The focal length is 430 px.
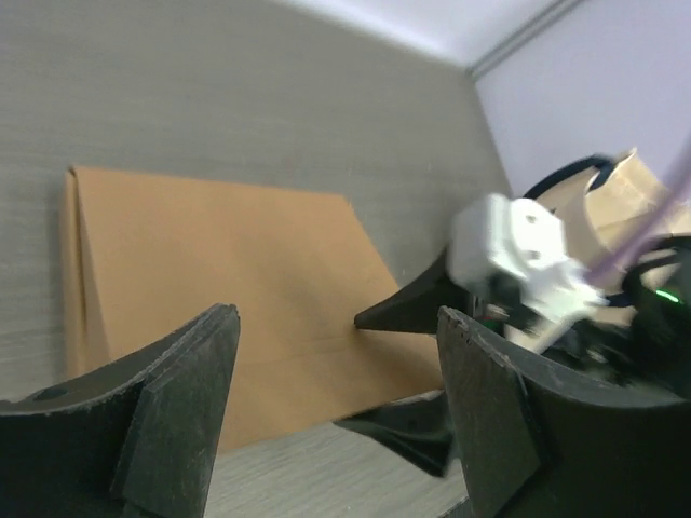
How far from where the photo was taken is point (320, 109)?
57.3 centimetres

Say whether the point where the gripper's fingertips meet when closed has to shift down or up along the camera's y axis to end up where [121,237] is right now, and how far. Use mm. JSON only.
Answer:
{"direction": "up", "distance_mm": 34}

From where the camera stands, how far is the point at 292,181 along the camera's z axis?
50.3cm

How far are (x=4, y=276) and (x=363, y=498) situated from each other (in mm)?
374

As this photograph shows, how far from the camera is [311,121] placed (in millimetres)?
555

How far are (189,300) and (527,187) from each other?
30.61 inches

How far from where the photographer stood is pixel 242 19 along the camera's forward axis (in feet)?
1.76

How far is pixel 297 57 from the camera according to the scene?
0.58 meters

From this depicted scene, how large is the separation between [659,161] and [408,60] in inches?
17.98

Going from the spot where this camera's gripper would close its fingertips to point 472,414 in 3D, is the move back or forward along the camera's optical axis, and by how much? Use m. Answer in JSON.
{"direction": "back", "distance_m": 0.041}

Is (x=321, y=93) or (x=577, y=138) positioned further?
(x=577, y=138)

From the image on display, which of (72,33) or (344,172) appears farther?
(344,172)

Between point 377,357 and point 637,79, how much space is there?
2.399ft

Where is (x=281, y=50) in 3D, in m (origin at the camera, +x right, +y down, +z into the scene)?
(-0.087, -0.282, 0.563)

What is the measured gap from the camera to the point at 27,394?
294mm

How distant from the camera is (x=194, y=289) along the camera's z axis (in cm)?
29.0

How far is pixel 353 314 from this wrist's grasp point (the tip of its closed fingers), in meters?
0.20

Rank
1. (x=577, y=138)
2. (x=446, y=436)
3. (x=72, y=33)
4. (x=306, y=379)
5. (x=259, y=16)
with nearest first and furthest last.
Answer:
(x=446, y=436), (x=306, y=379), (x=72, y=33), (x=259, y=16), (x=577, y=138)

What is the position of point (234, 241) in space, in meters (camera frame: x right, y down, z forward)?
(-0.090, -0.016, 0.341)

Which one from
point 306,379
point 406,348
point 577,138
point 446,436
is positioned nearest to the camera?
point 446,436

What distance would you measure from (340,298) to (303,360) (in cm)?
8.4

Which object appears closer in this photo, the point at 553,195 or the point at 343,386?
the point at 343,386

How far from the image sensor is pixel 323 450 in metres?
0.42

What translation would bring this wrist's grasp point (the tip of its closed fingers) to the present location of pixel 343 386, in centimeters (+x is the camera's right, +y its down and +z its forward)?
(0.2, 6.3, 12.5)

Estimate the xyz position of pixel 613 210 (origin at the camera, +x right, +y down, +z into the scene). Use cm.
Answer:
(39.2, -7.4, 61.5)

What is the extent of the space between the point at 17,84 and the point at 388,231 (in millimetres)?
417

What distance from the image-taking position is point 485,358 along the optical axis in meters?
0.10
